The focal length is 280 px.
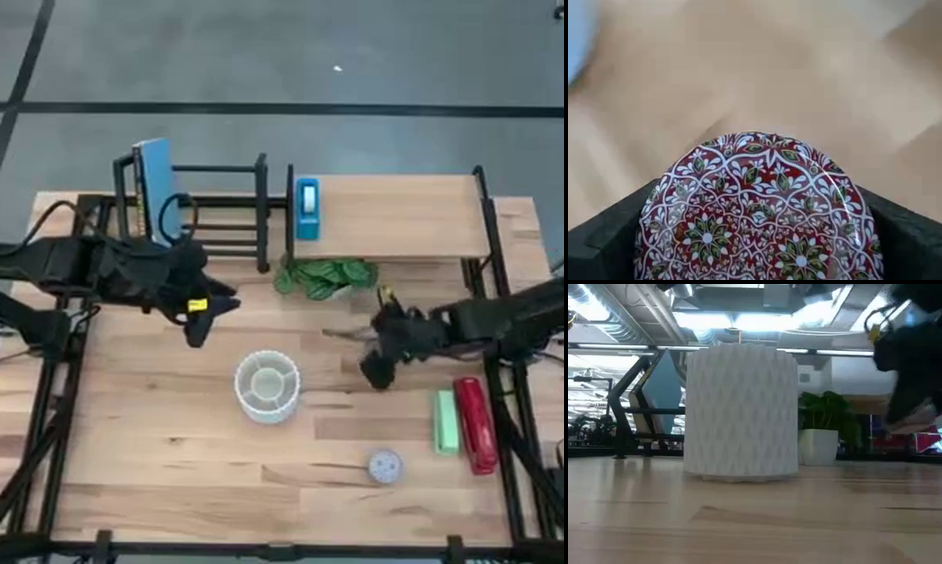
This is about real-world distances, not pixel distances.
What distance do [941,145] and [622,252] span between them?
158 mm

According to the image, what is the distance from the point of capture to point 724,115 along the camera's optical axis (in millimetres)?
175

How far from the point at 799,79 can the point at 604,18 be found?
0.504ft

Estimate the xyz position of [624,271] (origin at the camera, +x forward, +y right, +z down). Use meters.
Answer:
(0.058, -0.028, 0.029)

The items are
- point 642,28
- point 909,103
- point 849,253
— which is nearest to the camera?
point 849,253

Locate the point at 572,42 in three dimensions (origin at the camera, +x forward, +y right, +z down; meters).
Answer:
(0.195, -0.135, -0.072)

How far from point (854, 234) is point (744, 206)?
27mm

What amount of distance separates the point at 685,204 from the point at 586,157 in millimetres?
155

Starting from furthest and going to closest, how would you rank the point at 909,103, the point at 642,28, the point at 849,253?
the point at 642,28
the point at 909,103
the point at 849,253

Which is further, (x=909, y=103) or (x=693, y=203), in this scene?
(x=909, y=103)

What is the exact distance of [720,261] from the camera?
0.07m

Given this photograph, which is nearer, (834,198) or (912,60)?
(834,198)

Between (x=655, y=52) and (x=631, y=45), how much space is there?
2.1 centimetres

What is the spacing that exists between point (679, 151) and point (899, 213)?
0.429 feet

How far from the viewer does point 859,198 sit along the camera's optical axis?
7.4 cm

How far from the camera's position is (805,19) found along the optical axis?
0.18m

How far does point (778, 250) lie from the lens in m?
0.07

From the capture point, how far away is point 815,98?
0.552 ft

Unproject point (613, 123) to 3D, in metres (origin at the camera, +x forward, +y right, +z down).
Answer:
(0.187, -0.098, -0.012)

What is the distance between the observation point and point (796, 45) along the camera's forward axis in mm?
175

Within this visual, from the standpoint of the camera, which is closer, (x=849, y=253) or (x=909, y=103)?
(x=849, y=253)

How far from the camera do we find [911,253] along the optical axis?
6.6 cm

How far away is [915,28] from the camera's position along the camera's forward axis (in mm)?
166
